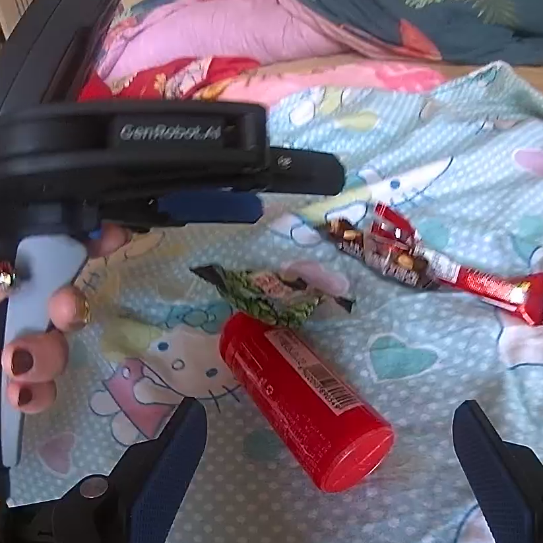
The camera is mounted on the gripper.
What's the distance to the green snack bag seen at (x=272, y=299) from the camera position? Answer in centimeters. 17.9 cm
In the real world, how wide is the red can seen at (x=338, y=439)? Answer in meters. 0.032 m
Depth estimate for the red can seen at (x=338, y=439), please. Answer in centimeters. 12.8 cm
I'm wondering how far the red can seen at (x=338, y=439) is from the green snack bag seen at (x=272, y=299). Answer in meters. 0.074 m
